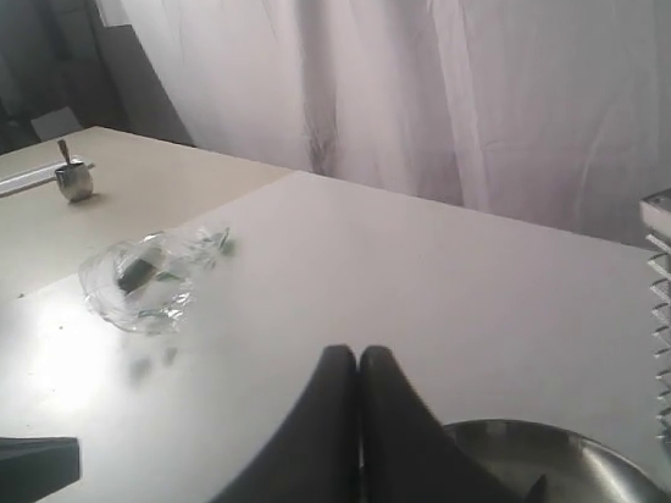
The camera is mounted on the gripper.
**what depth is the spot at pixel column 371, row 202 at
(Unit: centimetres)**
104.5 cm from the camera.

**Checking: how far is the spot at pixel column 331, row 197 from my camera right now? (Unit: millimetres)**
Approximately 1105 mm.

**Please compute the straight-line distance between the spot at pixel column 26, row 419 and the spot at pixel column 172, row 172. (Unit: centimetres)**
Somewhere around 90.0 cm.

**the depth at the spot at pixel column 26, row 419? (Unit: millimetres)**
674 mm.

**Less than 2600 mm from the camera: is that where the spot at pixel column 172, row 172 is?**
Yes

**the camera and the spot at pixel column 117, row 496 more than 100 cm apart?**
No

